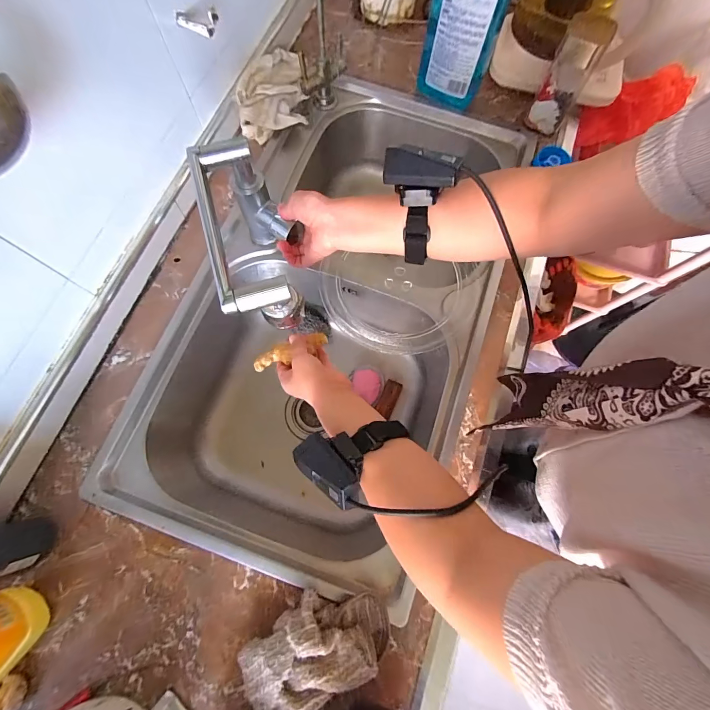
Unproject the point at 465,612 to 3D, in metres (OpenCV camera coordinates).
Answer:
(0.068, 0.160, 0.209)

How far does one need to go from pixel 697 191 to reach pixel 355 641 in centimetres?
48.6

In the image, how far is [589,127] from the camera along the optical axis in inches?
24.48

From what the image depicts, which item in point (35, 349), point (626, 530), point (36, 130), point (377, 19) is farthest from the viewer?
point (377, 19)

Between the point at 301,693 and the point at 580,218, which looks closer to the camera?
the point at 580,218

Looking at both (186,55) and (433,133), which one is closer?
(186,55)

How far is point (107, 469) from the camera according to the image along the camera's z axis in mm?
427

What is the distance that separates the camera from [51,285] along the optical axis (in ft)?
1.240

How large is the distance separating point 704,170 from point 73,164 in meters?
0.546

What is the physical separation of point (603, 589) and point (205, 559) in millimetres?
411

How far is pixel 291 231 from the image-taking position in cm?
45.4

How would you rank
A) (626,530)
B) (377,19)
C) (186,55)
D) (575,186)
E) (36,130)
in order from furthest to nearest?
(377,19) → (186,55) → (36,130) → (575,186) → (626,530)

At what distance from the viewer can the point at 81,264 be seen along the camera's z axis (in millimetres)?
406

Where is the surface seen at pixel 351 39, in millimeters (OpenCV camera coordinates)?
(-6, -598, 637)

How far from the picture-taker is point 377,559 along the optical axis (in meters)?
0.429

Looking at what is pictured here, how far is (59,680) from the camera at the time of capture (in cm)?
36.6

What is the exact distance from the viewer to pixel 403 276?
0.526 m

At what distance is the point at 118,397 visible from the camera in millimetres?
456

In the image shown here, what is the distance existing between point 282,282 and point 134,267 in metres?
0.279

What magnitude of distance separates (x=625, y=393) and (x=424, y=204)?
0.748 ft

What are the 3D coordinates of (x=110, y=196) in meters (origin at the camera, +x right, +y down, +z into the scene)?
(-0.303, -0.196, 0.416)

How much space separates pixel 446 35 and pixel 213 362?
2.117 ft

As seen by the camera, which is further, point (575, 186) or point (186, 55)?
point (186, 55)
